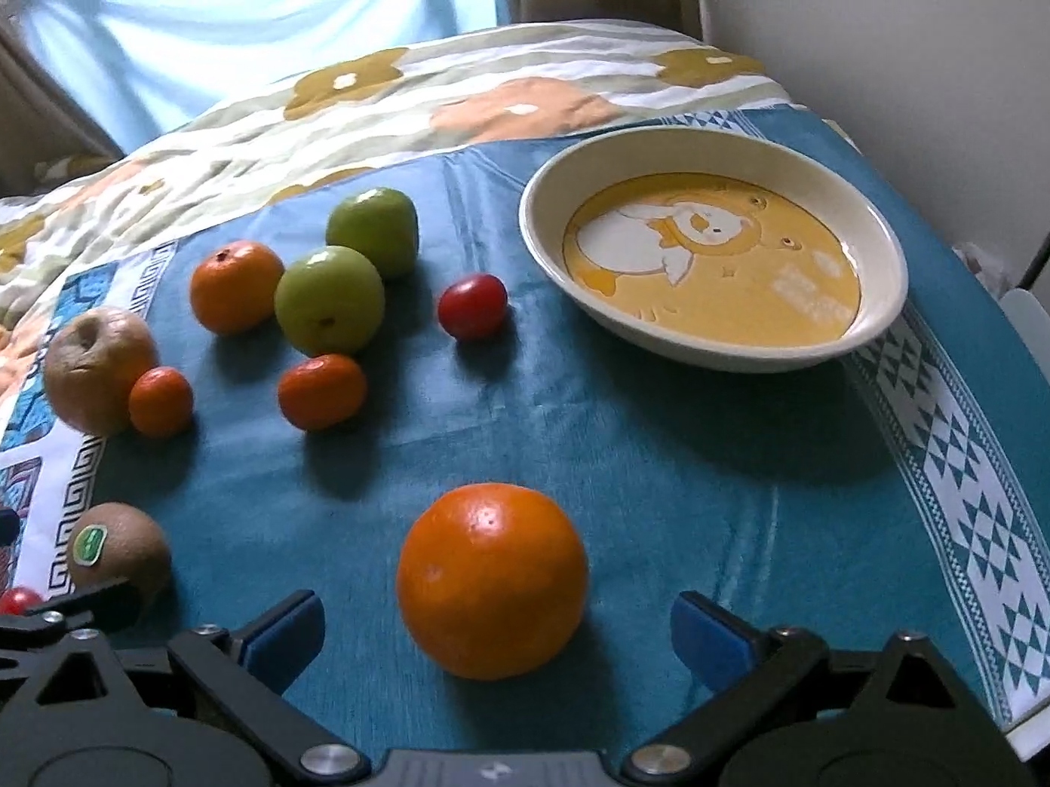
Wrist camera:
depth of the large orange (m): 0.148
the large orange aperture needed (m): 0.056
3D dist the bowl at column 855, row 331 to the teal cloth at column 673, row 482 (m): 0.112
